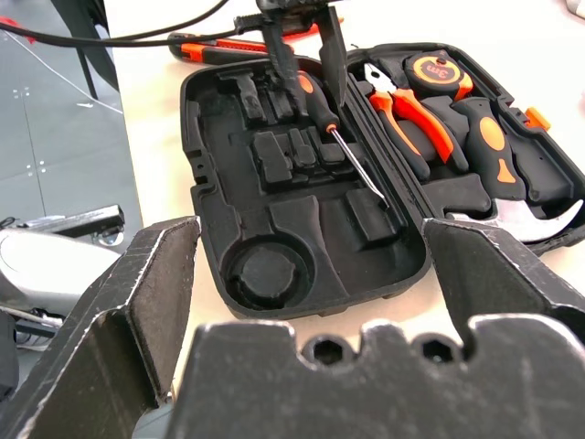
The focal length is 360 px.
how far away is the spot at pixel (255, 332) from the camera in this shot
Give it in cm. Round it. 5 centimetres.
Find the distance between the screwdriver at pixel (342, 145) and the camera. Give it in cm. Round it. 29 centimetres.
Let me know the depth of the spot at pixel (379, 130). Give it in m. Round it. 0.29 metres.
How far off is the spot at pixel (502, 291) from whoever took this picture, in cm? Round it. 7 centimetres.
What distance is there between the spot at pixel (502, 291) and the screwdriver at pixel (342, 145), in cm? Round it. 23 centimetres.
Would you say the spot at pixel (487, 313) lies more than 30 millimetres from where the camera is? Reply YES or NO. YES.
